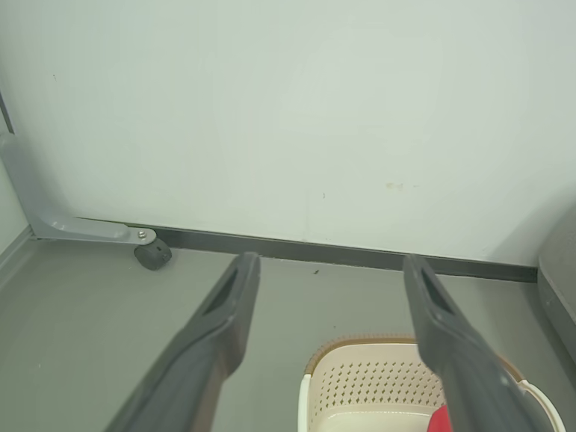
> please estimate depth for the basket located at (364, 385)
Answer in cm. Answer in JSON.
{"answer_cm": 50.4}
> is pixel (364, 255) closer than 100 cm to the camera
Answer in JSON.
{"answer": true}
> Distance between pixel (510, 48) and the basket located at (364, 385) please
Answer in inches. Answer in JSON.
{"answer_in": 21.6}
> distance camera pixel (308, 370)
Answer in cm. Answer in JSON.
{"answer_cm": 41.2}
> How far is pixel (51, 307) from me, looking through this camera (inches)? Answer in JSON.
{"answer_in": 25.2}
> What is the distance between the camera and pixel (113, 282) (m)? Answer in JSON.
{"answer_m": 0.696}
